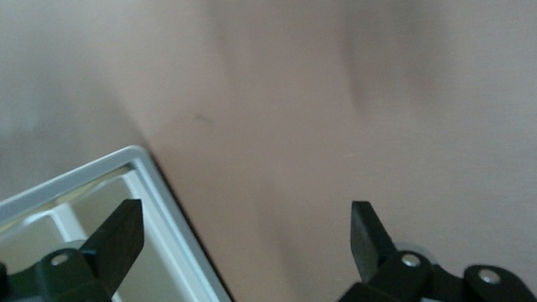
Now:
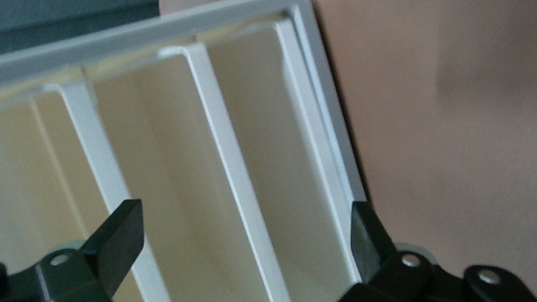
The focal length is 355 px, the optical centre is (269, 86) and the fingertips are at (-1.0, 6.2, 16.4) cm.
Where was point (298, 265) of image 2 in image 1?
out of view
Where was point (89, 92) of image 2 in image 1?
out of view
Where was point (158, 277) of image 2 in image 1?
out of view
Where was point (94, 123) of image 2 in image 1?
out of view
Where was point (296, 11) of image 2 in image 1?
[138, 162]
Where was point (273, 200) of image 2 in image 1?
out of view
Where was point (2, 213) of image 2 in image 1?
out of view
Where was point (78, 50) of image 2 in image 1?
out of view
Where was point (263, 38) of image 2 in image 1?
[115, 187]
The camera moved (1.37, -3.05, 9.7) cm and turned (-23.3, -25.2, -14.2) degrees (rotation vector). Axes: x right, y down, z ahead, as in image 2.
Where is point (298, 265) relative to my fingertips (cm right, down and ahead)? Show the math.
In image 1: out of view, so can't triangulate
Depth by eye ≈ 34.8 cm
Right of the camera ≈ 2.8 cm
Down from the camera ≈ 17.7 cm
Offset = (right, down, depth) - fingertips = (2.8, 17.7, 34.8) - (-1.0, 6.2, 16.4) = (3.8, 11.5, 18.4) cm
Would closing now pinch that exact spot? no
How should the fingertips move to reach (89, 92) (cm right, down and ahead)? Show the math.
In image 1: out of view, so can't triangulate
Depth by eye ≈ 18.4 cm
Right of the camera = (x - centre x) * depth / focal length = (89 - 269) * 18.4 / 355 = -9.3 cm
Down from the camera = (y - centre y) * depth / focal length = (92 - 86) * 18.4 / 355 = 0.3 cm
Offset = (right, down, depth) - fingertips = (-9.3, 0.3, 18.4) - (-1.0, 6.2, 16.4) = (-8.3, -5.9, 2.0) cm
Would closing now pinch that exact spot? no
